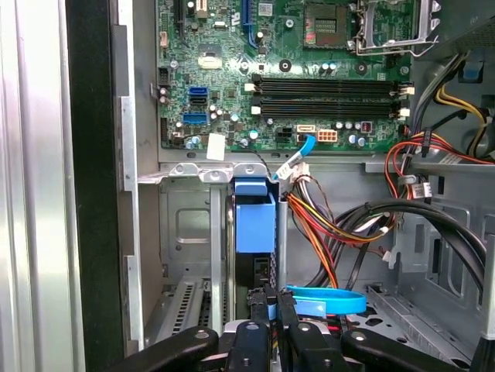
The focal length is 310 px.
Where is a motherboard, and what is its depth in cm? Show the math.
Location: (265, 74)
Edge pixels: (158, 75), (408, 75)
Apparent size = 408 − 158 = 250 px
Physical size ≈ 24.7 cm
Distance from the camera = focal length × physical size / apparent size = 310 × 24.7 / 250 = 30.6 cm
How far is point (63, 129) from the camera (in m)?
0.308
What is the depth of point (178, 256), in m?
0.324
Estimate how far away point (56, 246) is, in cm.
31.7
